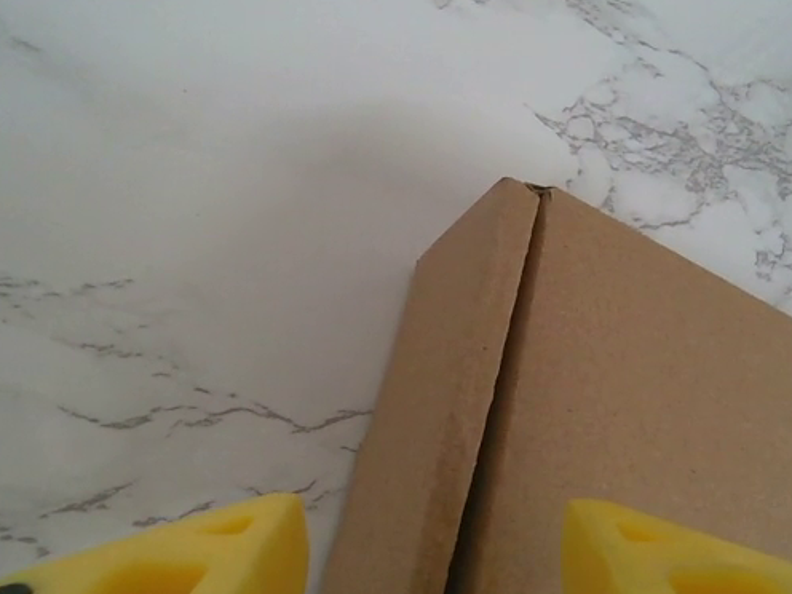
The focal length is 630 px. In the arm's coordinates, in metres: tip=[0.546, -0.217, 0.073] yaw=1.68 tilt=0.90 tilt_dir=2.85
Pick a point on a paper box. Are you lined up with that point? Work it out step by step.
Paper box: at (671, 401)
Where the gripper would land, going straight down: (405, 528)
Error right in the picture ≈ 0.057 m
Error up in the picture ≈ 0.027 m
Picture right, in the arm's axes = (cos(yaw), sin(yaw)) = (cos(1.68), sin(1.68)) = (-0.109, 0.994)
Picture up, in the arm's axes = (-sin(yaw), cos(yaw)) = (-0.994, -0.109)
Move = error right · picture right + error up · picture up = 0.057 · (-0.109, 0.994) + 0.027 · (-0.994, -0.109) = (-0.033, 0.054) m
New position = tip + move = (0.546, -0.217) + (-0.033, 0.054) = (0.513, -0.163) m
Distance to move = √((-0.033)² + 0.054²) = 0.063 m
Lined up (within 0.02 m)? 0.063 ≥ 0.02, so no
